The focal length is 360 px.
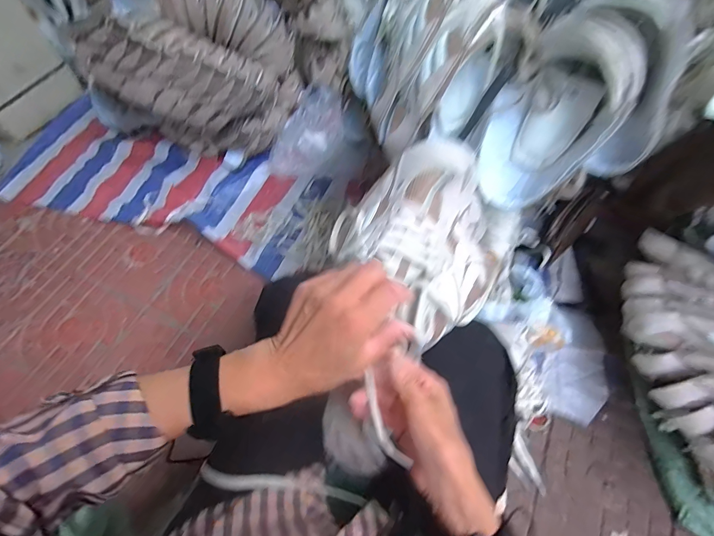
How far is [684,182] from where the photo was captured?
2.541 feet

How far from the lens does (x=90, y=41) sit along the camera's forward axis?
85.9 centimetres

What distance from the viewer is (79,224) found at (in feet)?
3.414

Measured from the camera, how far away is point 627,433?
81.1cm

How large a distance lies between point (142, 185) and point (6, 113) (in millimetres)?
465

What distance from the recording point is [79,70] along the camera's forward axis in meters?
1.182

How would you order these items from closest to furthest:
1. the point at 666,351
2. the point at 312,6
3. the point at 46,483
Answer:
1. the point at 46,483
2. the point at 666,351
3. the point at 312,6

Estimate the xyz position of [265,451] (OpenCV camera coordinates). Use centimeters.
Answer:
(-10.3, 20.5, 41.0)

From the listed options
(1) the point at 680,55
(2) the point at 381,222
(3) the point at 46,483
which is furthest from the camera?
(1) the point at 680,55

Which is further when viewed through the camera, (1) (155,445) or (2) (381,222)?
(2) (381,222)

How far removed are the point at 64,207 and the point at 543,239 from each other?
135.4 centimetres

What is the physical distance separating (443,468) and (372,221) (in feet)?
0.811

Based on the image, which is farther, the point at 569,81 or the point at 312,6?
the point at 312,6

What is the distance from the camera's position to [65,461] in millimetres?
230

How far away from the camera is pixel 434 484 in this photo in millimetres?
304

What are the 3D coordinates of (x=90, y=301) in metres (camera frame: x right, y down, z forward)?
(-0.700, 0.087, 0.947)

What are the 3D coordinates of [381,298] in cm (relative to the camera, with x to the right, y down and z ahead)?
(1.9, 2.4, 28.3)

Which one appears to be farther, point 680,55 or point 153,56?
point 153,56

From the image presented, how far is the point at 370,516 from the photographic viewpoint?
35.6cm

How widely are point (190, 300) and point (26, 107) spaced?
2.816 feet

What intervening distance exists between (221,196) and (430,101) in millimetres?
780

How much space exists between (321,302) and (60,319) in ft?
3.208

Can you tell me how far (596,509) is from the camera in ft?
2.430
